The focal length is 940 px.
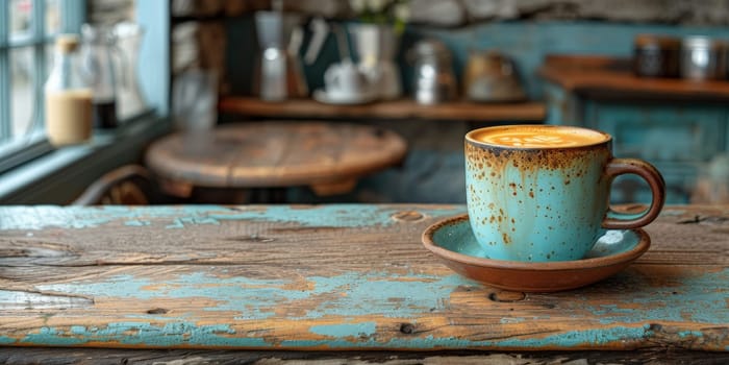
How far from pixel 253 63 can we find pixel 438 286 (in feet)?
10.4

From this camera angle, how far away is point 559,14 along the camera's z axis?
375 cm

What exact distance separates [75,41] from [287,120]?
1.71 meters

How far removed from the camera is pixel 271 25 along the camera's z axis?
355 cm

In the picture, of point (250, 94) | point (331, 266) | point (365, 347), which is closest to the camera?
point (365, 347)

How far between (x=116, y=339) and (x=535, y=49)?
3319 mm

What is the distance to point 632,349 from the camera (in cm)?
67

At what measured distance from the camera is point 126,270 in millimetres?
817

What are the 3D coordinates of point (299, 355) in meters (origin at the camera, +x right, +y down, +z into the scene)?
(-0.05, 0.13, 0.69)

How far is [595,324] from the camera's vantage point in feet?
2.23

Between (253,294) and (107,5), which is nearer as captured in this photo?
(253,294)

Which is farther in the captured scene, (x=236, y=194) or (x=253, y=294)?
(x=236, y=194)

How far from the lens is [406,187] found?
155 inches

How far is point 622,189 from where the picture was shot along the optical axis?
294 cm

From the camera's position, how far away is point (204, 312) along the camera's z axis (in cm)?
71

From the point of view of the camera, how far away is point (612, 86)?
2879 millimetres

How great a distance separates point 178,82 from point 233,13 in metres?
0.81

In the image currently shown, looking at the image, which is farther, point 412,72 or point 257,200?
point 412,72

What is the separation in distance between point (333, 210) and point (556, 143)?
348mm

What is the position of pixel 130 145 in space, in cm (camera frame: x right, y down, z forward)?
(-67, -11, 271)

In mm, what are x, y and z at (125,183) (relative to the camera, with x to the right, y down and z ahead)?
(-457, 1, 1807)

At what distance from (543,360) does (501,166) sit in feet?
0.49

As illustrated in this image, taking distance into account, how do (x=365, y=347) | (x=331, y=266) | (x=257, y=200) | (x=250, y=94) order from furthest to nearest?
(x=250, y=94) → (x=257, y=200) → (x=331, y=266) → (x=365, y=347)
